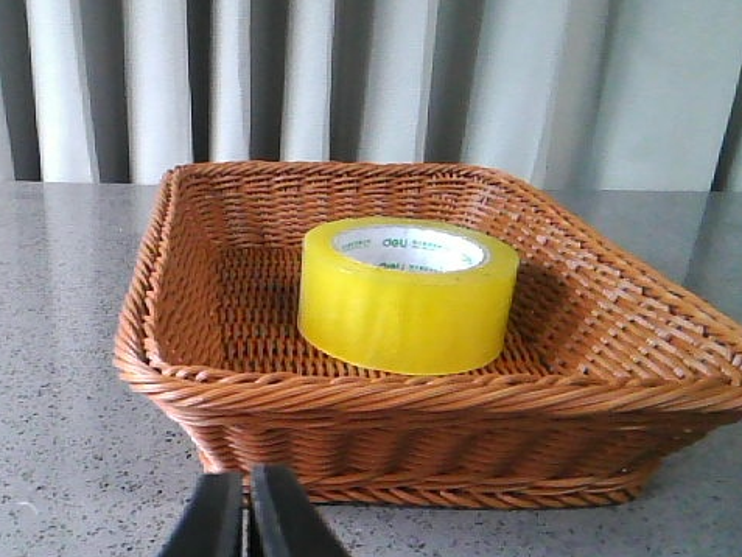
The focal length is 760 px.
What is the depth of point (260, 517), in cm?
9.8
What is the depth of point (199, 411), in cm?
24.0
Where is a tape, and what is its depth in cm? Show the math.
Position in the image: (403, 294)
Edge pixels: (301, 287), (509, 305)
Apparent size = sqrt((509 - 301)^2 + (305 - 287)^2) = 209 px
Physical size ≈ 10.3 cm
Distance from the camera = focal length * physical size / apparent size = 760 * 10.3 / 209 = 37.5 cm
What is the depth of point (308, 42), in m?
0.719
